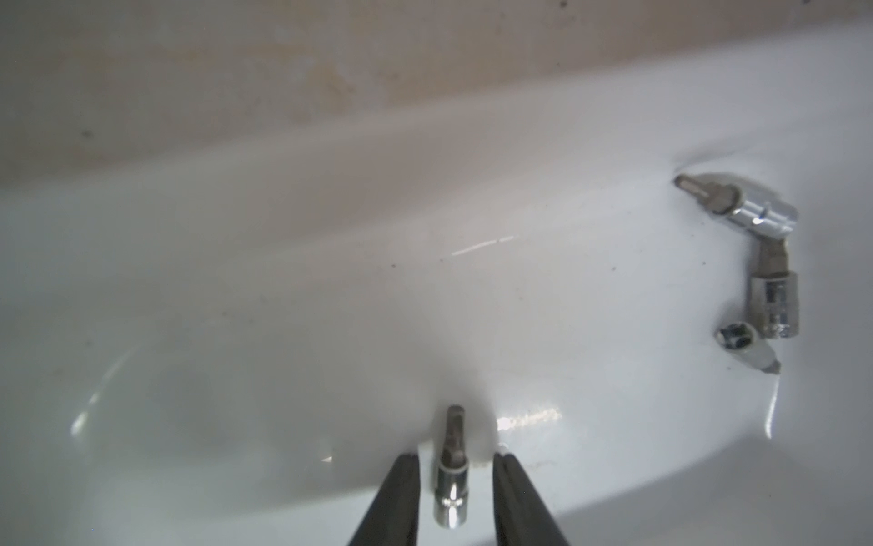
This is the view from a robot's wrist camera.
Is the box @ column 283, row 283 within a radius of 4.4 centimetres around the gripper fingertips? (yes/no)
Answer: No.
